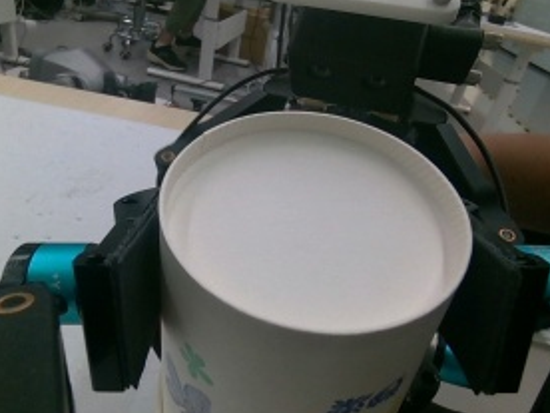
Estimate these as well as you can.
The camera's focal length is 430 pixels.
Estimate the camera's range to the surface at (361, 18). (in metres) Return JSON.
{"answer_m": 0.131}
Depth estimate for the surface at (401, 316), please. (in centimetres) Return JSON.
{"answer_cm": 7.0}
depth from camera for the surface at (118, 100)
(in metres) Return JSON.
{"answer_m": 0.541}
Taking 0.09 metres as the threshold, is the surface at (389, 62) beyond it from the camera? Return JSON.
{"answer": true}
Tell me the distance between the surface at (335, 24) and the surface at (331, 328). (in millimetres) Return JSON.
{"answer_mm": 99}
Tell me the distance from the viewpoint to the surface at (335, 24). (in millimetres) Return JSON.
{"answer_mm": 133}
